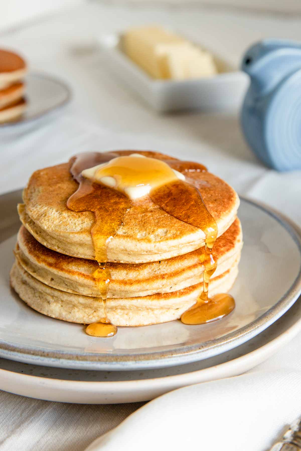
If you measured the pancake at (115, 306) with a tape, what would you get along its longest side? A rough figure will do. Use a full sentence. From one end to the other, the pancake at (115, 306) is roughly 4 in.
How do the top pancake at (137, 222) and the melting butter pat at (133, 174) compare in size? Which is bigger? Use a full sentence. Size-wise, of the top pancake at (137, 222) and the melting butter pat at (133, 174), the bigger one is the top pancake.
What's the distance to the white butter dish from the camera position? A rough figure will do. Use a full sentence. From where the picture was taken, the white butter dish is about 26 in away.
